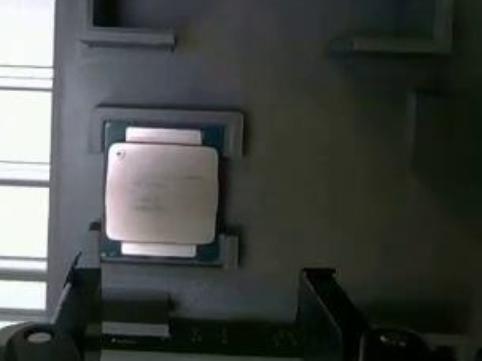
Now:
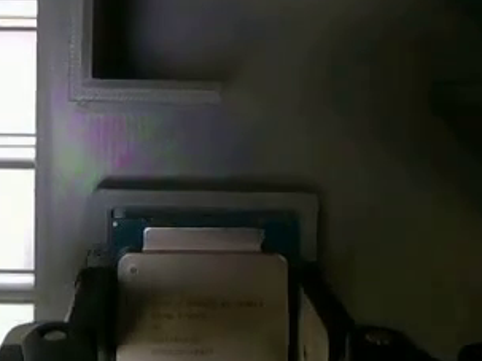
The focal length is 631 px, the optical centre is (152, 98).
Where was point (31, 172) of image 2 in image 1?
[49, 94]
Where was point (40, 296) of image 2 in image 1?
[54, 180]
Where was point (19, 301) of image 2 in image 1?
[37, 183]
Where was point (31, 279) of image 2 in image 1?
[47, 174]
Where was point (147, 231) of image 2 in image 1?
[128, 129]
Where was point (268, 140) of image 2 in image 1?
[211, 74]
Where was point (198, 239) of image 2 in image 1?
[160, 135]
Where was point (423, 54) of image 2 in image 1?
[320, 19]
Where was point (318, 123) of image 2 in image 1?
[247, 63]
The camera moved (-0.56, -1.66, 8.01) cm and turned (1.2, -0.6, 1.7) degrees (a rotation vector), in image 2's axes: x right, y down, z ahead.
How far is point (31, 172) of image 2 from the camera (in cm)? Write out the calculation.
Match in image 1: (49, 94)
Lens distortion: small
With the camera's turn undone = (49, 94) rotated by (-1.2, 0.6, -1.7) degrees = (56, 110)
Shift in y = 110 - 172 = -62 px
Pixels from centre = 110 - 98 = 12 px
Depth = (focal length · move down - pixels from centre · move ahead) / shift = (631 · (-1.66) - 12 · 8.01) / (-62) = (-1047.46 - 96.12) / (-62) = -1143.58 / (-62) = 18.4 cm
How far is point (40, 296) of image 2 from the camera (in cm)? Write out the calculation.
Match in image 1: (54, 180)
Lens distortion: small
With the camera's turn undone = (54, 180) rotated by (-1.2, 0.6, -1.7) degrees = (63, 196)
Shift in y = 196 - 296 = -100 px
Pixels from centre = 196 - 98 = 98 px
Depth = (focal length · move down - pixels from centre · move ahead) / shift = (631 · (-1.66) - 98 · 8.01) / (-100) = (-1047.46 - 784.98) / (-100) = -1832.44 / (-100) = 18.3 cm
